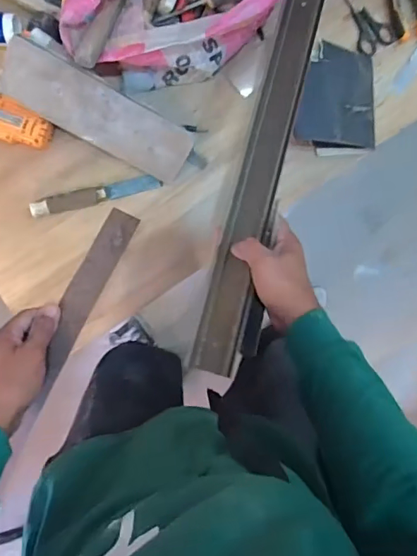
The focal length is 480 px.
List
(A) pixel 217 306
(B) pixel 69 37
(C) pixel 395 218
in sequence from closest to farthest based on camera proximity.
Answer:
(A) pixel 217 306
(B) pixel 69 37
(C) pixel 395 218

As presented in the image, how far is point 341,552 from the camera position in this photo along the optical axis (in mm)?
320

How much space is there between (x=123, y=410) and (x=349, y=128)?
0.551m

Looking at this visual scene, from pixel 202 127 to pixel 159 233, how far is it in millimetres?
190

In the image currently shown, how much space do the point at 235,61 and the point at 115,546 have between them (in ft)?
2.259

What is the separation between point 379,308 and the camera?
139.2cm

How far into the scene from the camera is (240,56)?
74.9 cm

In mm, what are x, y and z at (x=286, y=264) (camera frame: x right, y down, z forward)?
(87, -15, 529)

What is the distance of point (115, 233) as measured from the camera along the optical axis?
1.871ft

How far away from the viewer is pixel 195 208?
77.7 centimetres

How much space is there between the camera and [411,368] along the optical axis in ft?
4.586

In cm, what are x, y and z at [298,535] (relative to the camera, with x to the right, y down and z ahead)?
(5.7, 16.1, 31.2)

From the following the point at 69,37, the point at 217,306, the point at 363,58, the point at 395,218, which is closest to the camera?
the point at 217,306

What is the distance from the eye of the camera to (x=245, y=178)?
0.606 metres

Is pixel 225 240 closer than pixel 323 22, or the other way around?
pixel 225 240

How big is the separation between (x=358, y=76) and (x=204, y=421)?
1.883ft

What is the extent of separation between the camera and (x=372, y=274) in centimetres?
138.8

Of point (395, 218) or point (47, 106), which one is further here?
point (395, 218)

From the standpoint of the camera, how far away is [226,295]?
0.566 metres

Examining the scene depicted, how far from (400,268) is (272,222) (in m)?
0.944

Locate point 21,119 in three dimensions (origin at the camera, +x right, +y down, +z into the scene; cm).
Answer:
(-27.7, -23.6, 69.7)

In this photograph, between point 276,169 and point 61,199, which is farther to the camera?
point 61,199

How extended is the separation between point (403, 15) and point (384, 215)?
0.695 metres
